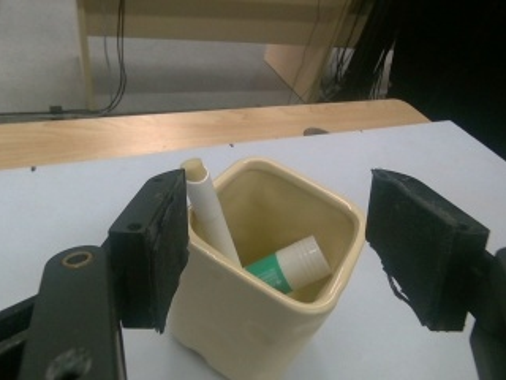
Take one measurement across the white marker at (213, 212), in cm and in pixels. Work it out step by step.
Actual span ≈ 1.2 cm
Edge pixels: (198, 218), (222, 209)
Span in pixels = √((222 − 198)² + (218 − 209)²) = 26 px
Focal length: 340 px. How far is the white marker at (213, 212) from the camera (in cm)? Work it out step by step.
Depth = focal length × actual span ÷ span in pixels = 340 × 1.2 ÷ 26 = 15.7 cm
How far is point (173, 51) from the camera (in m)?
2.02
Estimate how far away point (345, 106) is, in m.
0.57
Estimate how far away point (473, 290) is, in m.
0.07
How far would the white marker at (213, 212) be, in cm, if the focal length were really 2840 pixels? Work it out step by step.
Depth = focal length × actual span ÷ span in pixels = 2840 × 1.2 ÷ 26 = 131.1 cm
